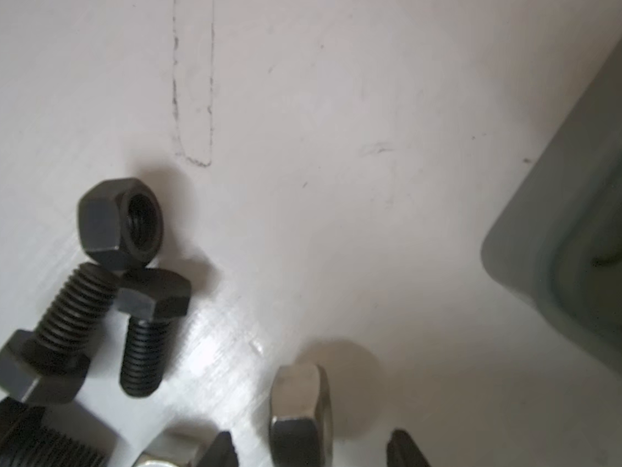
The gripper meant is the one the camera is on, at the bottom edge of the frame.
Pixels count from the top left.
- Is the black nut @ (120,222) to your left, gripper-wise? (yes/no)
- yes
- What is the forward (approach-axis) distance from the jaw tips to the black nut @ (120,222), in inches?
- 0.9 inches
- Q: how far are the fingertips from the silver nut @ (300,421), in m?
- 0.017 metres
